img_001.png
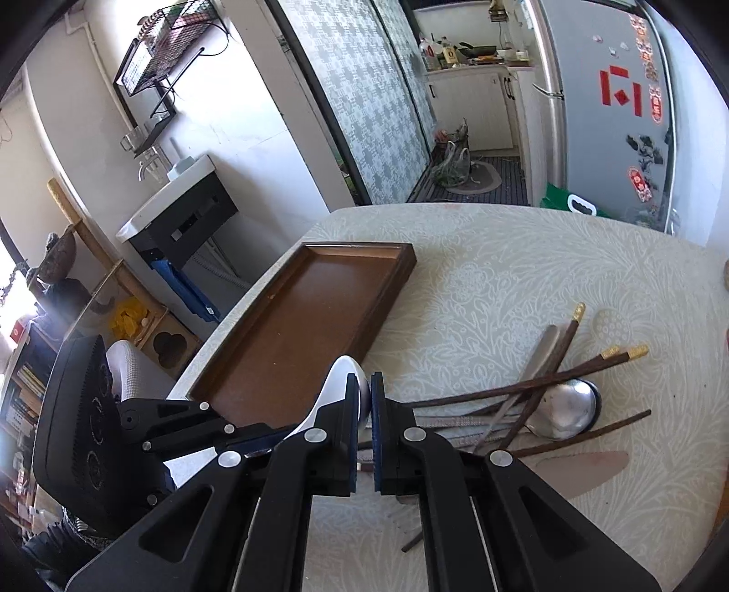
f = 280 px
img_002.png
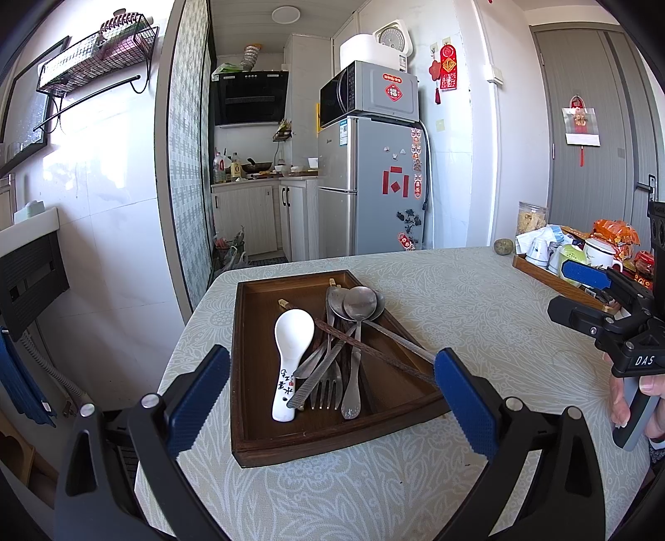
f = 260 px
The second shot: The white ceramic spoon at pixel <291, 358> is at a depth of 9.1 inches.
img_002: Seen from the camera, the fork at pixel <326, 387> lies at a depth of 8.1 inches.
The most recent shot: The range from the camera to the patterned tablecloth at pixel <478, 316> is 12.7 inches.
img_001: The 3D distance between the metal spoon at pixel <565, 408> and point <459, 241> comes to 9.6 inches.
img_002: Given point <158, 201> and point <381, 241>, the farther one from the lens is point <381, 241>.
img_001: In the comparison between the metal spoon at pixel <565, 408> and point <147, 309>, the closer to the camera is the metal spoon at pixel <565, 408>.
